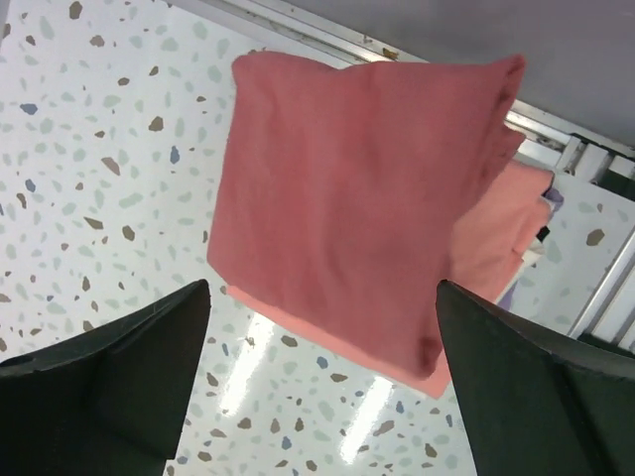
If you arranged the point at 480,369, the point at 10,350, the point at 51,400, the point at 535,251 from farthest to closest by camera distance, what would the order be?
the point at 10,350
the point at 535,251
the point at 480,369
the point at 51,400

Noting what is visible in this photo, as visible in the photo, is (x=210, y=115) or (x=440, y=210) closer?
(x=440, y=210)

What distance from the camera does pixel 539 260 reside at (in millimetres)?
401

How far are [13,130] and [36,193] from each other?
0.076m

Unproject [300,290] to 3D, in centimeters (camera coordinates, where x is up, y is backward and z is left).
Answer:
(-4.0, -34.0, 2.2)

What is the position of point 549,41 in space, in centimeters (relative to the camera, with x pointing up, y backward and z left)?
(14.0, -26.6, -15.5)

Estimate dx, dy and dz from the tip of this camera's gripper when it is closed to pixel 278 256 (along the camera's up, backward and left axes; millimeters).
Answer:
(7, -192, 40)

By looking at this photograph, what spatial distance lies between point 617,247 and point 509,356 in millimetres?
390

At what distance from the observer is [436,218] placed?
281mm

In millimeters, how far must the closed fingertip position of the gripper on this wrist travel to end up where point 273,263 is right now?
199

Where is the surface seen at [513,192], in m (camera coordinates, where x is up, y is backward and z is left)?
(0.042, -0.318, -0.154)

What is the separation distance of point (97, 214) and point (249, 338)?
9.15 inches

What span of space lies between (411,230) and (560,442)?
226mm

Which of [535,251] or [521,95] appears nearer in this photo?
[535,251]

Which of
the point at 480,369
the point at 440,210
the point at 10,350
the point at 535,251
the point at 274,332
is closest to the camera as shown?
the point at 480,369

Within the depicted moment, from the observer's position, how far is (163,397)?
0.349 ft

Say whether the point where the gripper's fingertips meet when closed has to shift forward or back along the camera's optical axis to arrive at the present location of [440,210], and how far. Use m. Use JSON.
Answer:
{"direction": "forward", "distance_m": 0.129}

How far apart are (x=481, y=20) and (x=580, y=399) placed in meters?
0.288

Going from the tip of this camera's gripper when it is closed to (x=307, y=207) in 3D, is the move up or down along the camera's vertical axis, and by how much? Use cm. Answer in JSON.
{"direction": "up", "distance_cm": 4.8}

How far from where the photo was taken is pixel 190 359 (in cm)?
12.9

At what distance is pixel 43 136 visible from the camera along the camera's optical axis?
45.0cm

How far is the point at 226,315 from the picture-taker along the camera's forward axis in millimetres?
460

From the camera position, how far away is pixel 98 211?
1.503ft

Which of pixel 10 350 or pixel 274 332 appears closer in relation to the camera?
pixel 274 332

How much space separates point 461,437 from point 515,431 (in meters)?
0.419

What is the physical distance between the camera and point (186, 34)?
40.8cm

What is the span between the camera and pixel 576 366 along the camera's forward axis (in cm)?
6.9
